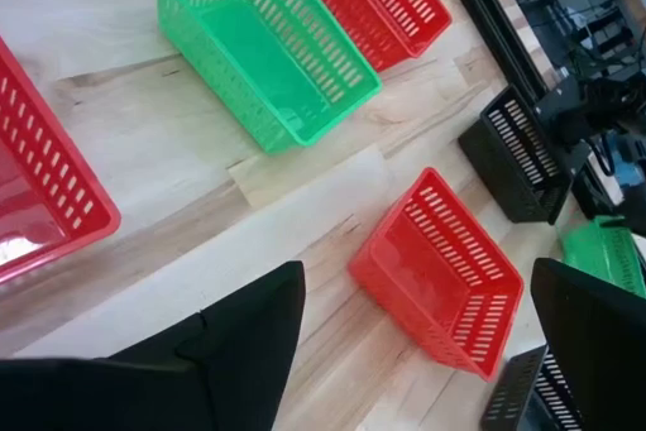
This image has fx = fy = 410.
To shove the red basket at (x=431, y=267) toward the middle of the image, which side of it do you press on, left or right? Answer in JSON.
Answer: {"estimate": "right"}
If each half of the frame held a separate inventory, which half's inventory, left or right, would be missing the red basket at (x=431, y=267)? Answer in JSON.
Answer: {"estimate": "left"}
